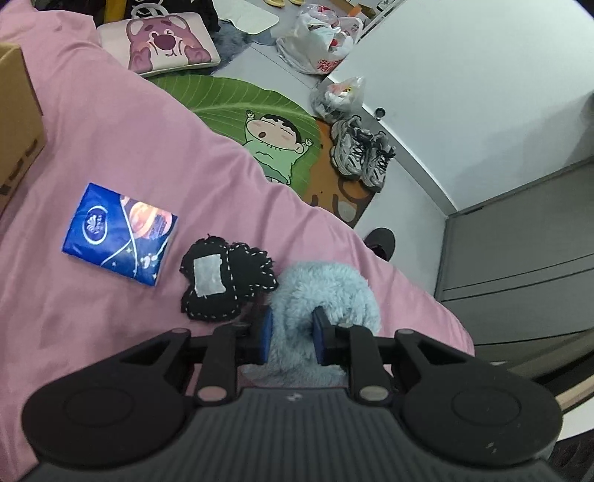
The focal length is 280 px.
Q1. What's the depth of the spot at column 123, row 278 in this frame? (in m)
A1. I'd estimate 0.163 m.

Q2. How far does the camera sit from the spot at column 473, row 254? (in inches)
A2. Its depth is about 39.8 in.

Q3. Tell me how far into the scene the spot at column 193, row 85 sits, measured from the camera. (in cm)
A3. Depth: 72.1 cm.

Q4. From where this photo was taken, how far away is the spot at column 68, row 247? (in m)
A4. Its depth is about 0.135 m.

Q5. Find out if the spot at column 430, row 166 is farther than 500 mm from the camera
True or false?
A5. True

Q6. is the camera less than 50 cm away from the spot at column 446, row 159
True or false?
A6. False

